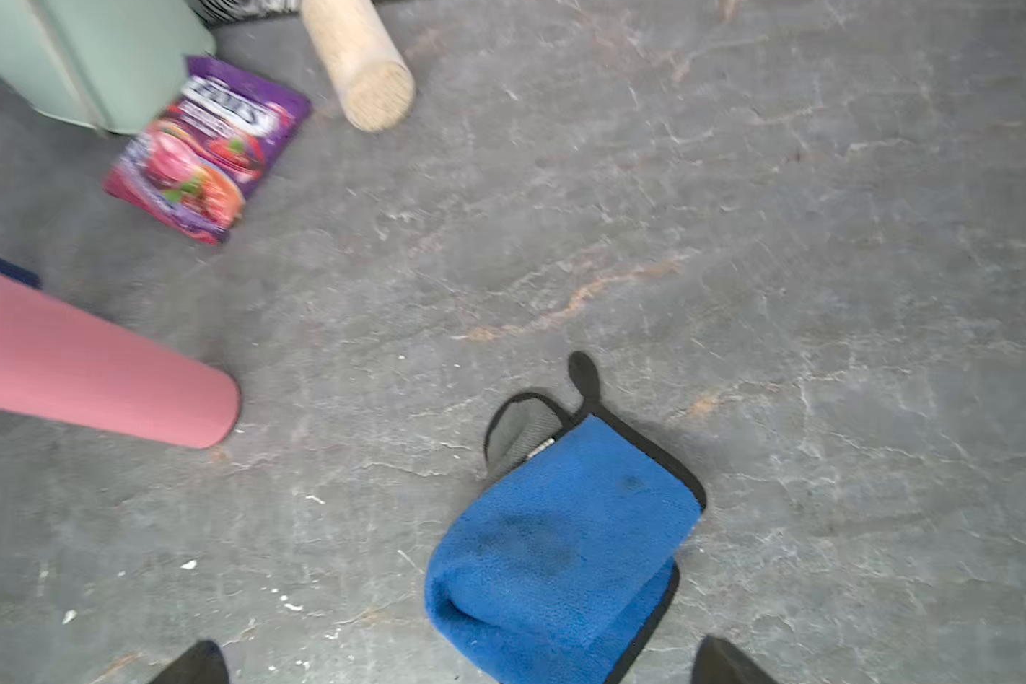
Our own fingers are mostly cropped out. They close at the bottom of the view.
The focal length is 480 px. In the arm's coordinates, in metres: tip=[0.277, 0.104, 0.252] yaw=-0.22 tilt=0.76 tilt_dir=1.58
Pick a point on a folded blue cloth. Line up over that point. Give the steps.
Folded blue cloth: at (557, 562)
Where the gripper would land: (541, 575)
Gap right in the picture ≈ 0.010 m
Gap up in the picture ≈ 0.007 m
Picture right, in the arm's axes = (cos(yaw), sin(yaw)) = (cos(-0.22), sin(-0.22)) = (0.976, -0.218)
Picture up, in the arm's axes = (-sin(yaw), cos(yaw)) = (0.218, 0.976)
Move = gap right * picture right + gap up * picture up = 0.010 * (0.976, -0.218) + 0.007 * (0.218, 0.976) = (0.011, 0.005) m
New position = tip + move = (0.277, 0.104) + (0.011, 0.005) = (0.288, 0.109) m
Distance to move = sqrt(0.011^2 + 0.005^2) = 0.012 m
Lined up before the move (within 0.02 m)? 0.012 < 0.02, so yes
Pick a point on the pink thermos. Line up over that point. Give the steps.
Pink thermos: at (46, 367)
Where the gripper would land: (541, 575)
Gap right in the picture ≈ -0.258 m
Gap up in the picture ≈ 0.104 m
Picture right, in the arm's axes = (cos(yaw), sin(yaw)) = (cos(-0.22), sin(-0.22)) = (0.976, -0.218)
Picture up, in the arm's axes = (-sin(yaw), cos(yaw)) = (0.218, 0.976)
Move = gap right * picture right + gap up * picture up = -0.258 * (0.976, -0.218) + 0.104 * (0.218, 0.976) = (-0.229, 0.158) m
New position = tip + move = (0.277, 0.104) + (-0.229, 0.158) = (0.048, 0.262) m
Distance to move = sqrt((-0.229)^2 + 0.158^2) = 0.278 m
Lined up before the move (within 0.02 m)? 0.278 >= 0.02, so no
